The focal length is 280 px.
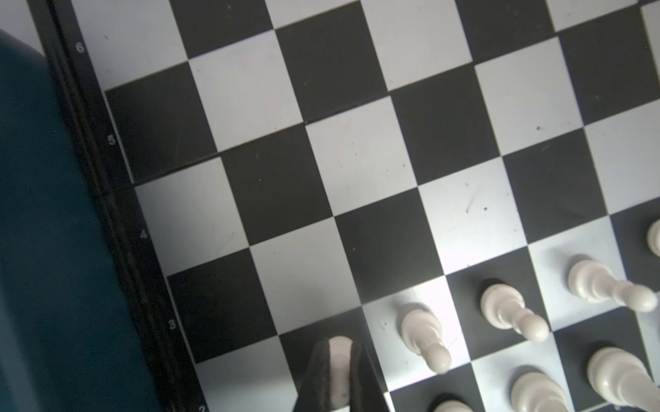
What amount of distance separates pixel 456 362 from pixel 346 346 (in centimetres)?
5.0

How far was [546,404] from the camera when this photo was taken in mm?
103

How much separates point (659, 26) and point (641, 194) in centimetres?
6.4

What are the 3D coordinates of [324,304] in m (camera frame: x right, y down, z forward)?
(-0.002, 0.037, 0.115)

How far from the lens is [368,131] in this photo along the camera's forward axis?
11.1cm

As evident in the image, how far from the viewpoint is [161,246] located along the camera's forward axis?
116 millimetres

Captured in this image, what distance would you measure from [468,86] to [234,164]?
0.098 metres

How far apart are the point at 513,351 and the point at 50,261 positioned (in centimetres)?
16.6

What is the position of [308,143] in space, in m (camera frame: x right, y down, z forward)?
(-0.008, -0.024, 0.112)

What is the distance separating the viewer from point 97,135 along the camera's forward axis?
11.4 cm

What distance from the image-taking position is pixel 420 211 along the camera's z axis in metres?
0.112

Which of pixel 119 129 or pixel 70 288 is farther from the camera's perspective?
pixel 119 129

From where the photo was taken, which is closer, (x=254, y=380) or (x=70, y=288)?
(x=70, y=288)

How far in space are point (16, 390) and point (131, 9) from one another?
120mm

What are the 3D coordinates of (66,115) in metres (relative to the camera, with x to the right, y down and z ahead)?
(-0.103, -0.033, 0.113)

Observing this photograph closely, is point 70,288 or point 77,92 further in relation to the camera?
point 77,92

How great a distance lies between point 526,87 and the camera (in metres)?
0.109

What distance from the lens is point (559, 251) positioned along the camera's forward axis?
0.111 m

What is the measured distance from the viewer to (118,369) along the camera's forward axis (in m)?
0.102

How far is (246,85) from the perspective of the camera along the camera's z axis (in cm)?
11.2

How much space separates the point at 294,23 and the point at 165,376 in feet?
0.463
